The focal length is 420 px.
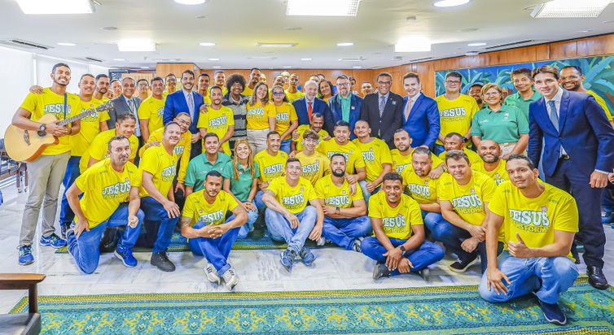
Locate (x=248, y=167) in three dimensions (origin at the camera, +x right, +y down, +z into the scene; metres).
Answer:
(-0.61, 0.00, 4.40)

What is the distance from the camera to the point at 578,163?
3.13 meters

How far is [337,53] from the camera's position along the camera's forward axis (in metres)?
8.78

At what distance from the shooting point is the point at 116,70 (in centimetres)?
1276

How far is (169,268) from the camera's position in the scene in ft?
11.5

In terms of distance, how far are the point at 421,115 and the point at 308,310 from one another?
8.63 feet

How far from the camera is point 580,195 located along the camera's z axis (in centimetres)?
314

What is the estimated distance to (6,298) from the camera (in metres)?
2.95

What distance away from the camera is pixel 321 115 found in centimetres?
497

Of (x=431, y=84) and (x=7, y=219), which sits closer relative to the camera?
(x=7, y=219)

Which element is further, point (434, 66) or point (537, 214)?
point (434, 66)

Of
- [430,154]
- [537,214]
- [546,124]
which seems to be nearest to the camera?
[537,214]

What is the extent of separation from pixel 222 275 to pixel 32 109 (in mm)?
2381

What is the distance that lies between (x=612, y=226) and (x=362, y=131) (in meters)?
3.01

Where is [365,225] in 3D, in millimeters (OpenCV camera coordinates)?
(567, 567, 4117)

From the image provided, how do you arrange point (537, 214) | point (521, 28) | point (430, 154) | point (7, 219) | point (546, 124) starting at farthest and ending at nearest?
point (521, 28), point (7, 219), point (430, 154), point (546, 124), point (537, 214)

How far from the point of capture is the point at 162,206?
3.73 m

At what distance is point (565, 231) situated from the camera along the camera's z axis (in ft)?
8.64

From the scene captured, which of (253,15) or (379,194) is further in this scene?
(253,15)

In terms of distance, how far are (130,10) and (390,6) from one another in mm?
2592

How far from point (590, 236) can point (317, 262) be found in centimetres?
213

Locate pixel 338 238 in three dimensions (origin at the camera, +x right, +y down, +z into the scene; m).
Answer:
(0.30, 0.69, 4.09)

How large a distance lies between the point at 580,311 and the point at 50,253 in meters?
4.31
